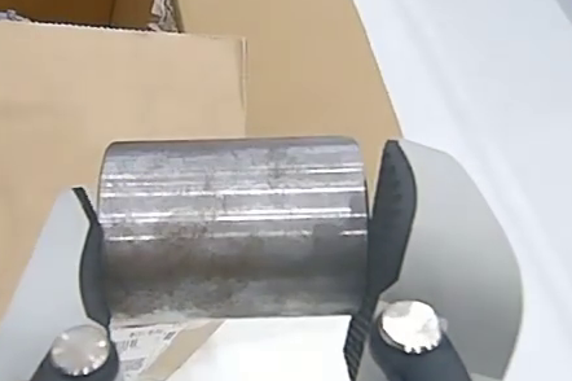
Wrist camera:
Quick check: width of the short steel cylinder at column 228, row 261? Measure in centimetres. The short steel cylinder at column 228, row 261: about 3.4 centimetres.
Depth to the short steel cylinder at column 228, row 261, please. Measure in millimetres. Estimated at 113 millimetres.
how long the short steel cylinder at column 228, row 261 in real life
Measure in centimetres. 5.0 centimetres, roughly.
